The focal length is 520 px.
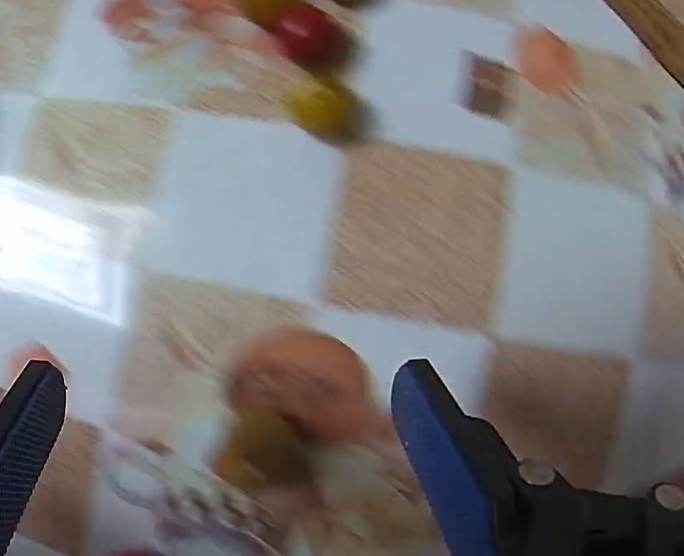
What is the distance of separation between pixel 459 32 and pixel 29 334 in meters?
0.215

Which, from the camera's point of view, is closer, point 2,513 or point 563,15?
point 2,513

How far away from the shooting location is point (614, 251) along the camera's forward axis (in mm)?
190

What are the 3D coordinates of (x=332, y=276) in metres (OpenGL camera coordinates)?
(-0.003, 0.001, -0.185)

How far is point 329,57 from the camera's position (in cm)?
19.1

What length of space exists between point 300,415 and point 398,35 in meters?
0.151

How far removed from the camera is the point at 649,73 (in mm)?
196

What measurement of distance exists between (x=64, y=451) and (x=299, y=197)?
136 millimetres

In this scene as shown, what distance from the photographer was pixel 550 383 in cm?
18.5

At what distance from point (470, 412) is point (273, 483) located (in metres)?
0.076

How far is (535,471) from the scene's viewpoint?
3.28 inches

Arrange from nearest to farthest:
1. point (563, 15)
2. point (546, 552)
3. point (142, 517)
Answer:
point (546, 552) → point (142, 517) → point (563, 15)

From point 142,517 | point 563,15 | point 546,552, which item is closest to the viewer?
point 546,552

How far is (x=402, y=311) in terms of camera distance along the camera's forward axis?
185mm

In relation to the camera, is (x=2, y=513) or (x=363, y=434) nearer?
(x=2, y=513)

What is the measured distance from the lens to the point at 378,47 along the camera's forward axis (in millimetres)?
192

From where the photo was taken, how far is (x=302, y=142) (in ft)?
0.618

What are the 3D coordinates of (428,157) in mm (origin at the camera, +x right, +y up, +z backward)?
(33, 44, -189)

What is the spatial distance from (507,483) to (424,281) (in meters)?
0.111

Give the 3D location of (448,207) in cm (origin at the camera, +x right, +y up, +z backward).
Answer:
(4.0, 2.5, -18.8)

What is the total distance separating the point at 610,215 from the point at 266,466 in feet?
0.524

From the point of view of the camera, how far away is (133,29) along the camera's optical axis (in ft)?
0.622

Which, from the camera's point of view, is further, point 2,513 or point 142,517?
point 142,517
